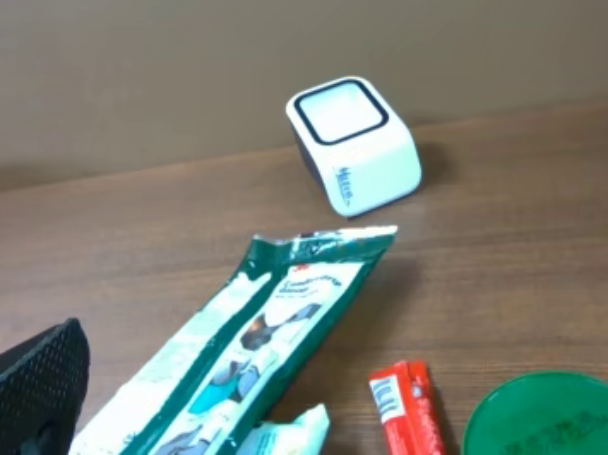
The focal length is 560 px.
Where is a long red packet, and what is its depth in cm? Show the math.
Position in the image: (401, 387)
Edges: (380, 422), (434, 406)
Span in pixels = sqrt((434 - 380)^2 + (422 - 406)^2) = 56 px
Real span: about 2.9 cm
Distance from the camera = focal length * real span / span in pixels = 560 * 2.9 / 56 = 29.0 cm
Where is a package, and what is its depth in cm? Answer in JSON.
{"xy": [184, 409], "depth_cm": 30.1}
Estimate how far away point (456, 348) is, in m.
0.331
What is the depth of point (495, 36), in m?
0.576
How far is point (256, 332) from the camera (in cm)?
34.2
